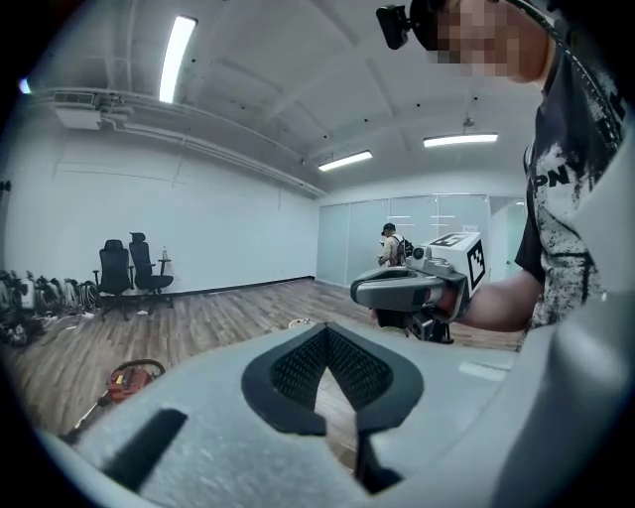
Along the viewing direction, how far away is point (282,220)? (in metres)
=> around 3.9 m
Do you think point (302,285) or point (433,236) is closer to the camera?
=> point (433,236)
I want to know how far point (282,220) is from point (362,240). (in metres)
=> around 2.2 m
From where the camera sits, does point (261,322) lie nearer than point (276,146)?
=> yep
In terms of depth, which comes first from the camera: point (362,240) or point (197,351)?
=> point (197,351)
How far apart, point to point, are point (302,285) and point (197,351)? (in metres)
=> around 3.1 m
